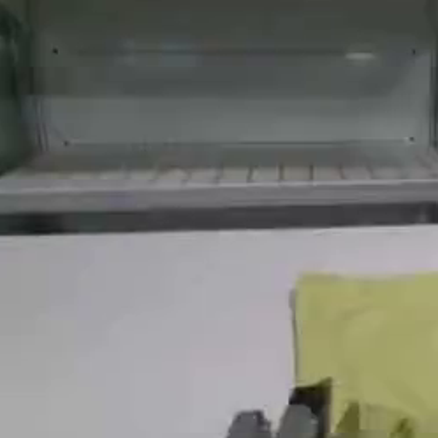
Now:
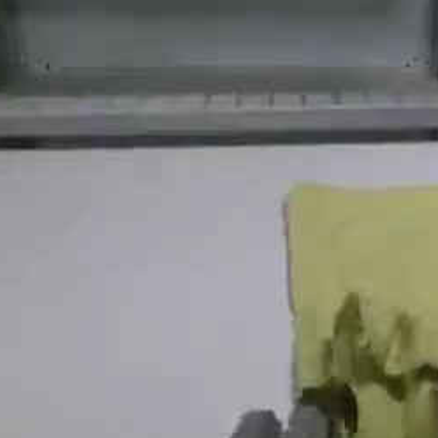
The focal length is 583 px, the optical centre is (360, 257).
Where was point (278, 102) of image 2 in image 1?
[288, 178]
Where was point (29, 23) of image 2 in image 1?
[50, 103]
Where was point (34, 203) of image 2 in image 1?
[54, 291]
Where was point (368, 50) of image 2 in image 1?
[373, 124]
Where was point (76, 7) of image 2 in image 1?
[96, 88]
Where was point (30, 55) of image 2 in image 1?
[50, 132]
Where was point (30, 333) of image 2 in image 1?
[51, 431]
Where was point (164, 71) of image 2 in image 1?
[177, 146]
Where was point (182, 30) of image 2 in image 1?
[195, 108]
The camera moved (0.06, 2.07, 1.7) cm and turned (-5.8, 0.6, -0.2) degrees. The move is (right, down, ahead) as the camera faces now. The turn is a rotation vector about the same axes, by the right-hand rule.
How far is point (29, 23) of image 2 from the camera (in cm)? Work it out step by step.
In image 1: (50, 103)
Lens distortion: too large to triangulate
Depth by eye: about 121.0 cm
